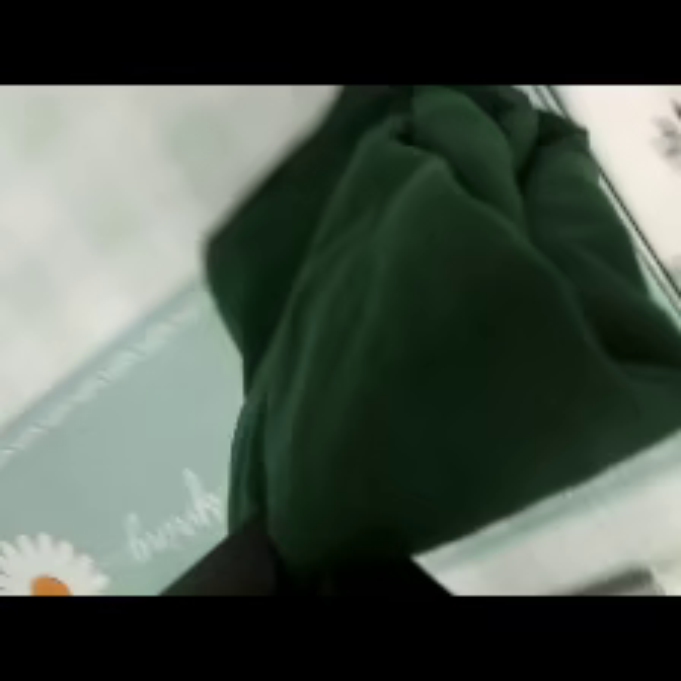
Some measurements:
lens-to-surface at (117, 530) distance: 55.0cm
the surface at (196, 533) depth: 52.9cm
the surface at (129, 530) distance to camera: 54.6cm
